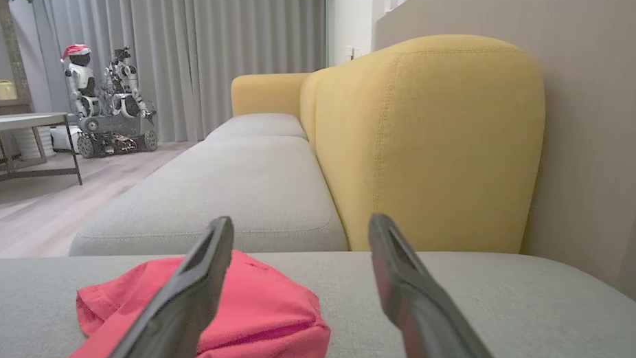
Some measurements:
Query: From where this photo was taken, how far away is point (51,54)?
Result: Around 330 centimetres.
Query: closest to cam between point (139,106) and point (344,219)?
Result: Point (344,219).
Query: how far away is point (344,219) from point (139,106)
Result: Around 308 centimetres.
Query: how far is point (133,99) from point (182,300) in real life
Result: Around 358 centimetres.
Query: Along the optical axis, what's the offset from point (182,300) to point (75,81)?
Result: Around 304 centimetres.
